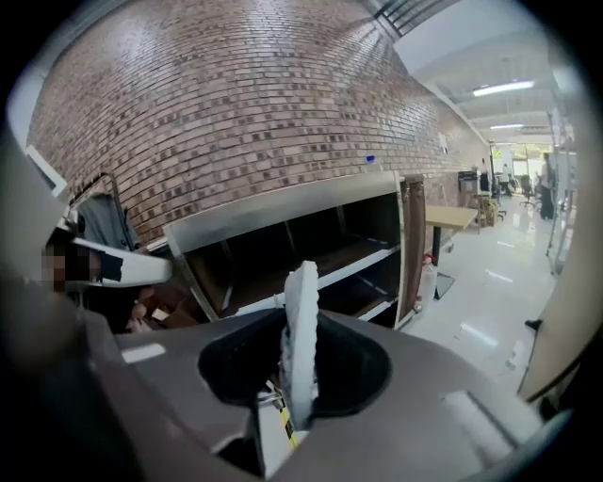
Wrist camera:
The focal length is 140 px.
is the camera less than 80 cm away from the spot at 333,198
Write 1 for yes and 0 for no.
1
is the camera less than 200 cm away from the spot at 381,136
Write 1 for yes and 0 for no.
1
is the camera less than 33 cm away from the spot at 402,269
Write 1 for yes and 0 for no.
0
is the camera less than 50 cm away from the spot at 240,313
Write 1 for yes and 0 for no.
1
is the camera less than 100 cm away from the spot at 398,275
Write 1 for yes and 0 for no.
1
